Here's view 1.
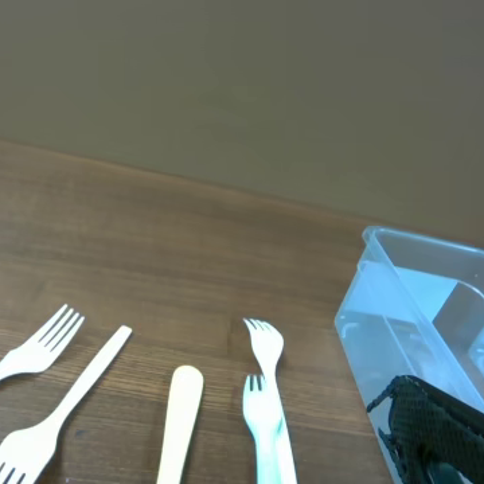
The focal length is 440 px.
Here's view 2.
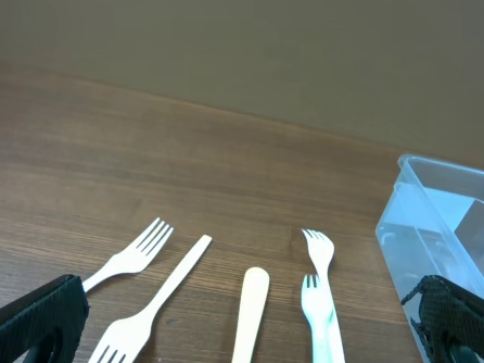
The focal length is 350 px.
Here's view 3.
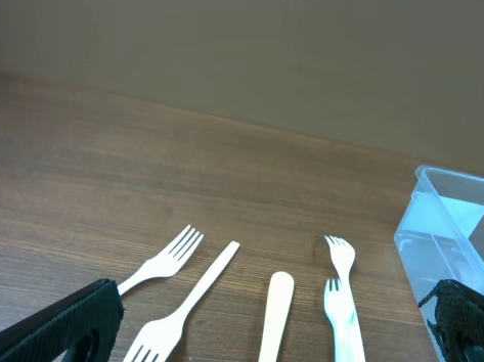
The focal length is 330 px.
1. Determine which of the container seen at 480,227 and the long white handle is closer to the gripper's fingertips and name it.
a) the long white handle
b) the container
a) the long white handle
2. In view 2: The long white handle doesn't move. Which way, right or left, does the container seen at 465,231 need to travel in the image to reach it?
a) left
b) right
a) left
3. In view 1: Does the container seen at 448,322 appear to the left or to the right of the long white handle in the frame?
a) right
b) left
a) right
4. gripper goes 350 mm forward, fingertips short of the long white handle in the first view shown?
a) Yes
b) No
b) No
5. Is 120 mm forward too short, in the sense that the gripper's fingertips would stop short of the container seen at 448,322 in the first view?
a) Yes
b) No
a) Yes
